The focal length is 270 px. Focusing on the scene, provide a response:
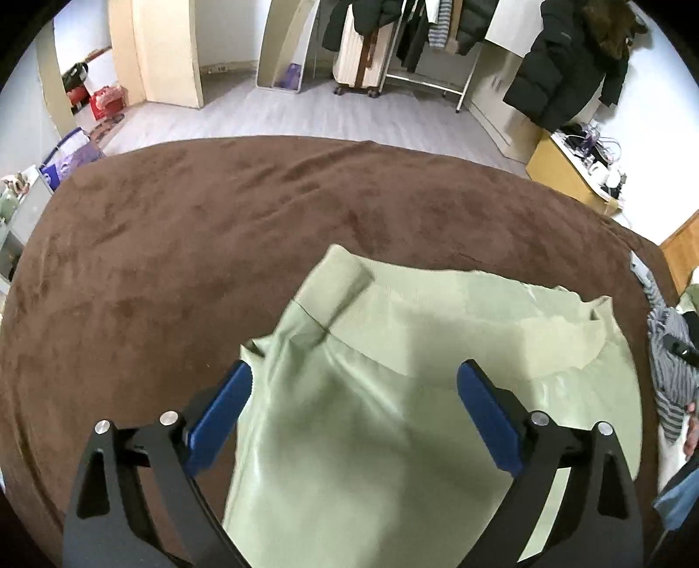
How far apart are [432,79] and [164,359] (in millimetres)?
2033

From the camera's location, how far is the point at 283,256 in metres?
0.23

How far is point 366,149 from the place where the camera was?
32.0 centimetres

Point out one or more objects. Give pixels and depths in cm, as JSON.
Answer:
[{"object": "clothes rack", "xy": [442, 88], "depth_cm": 129.9}, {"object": "brown bedspread", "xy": [218, 227], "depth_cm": 23.6}]

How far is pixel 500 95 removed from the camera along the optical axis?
3.661 feet

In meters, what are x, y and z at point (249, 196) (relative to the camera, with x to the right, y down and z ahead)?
(-0.108, -0.098, 0.258)

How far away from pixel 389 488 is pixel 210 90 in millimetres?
1969

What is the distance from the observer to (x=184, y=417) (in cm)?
6.7

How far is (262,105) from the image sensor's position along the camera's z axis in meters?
1.12

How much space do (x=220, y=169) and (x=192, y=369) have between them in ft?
0.74

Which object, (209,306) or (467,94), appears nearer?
(209,306)

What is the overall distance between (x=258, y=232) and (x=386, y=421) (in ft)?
0.65

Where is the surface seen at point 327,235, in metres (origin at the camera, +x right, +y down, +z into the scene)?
(-0.024, -0.051, 0.252)

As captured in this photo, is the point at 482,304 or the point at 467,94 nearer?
the point at 482,304

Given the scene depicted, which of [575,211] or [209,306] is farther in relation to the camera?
[575,211]

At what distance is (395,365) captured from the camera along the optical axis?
19.2cm

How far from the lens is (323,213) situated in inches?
10.35

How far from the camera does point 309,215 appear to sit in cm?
25.9
